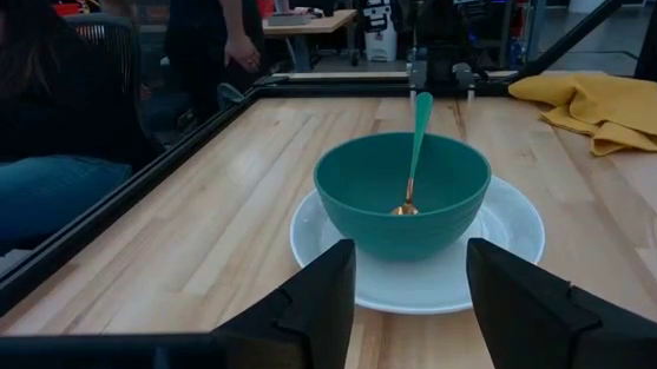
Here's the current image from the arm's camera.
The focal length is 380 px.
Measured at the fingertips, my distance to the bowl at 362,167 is twenty-seven centimetres.
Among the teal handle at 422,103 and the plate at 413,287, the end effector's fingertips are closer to the plate.
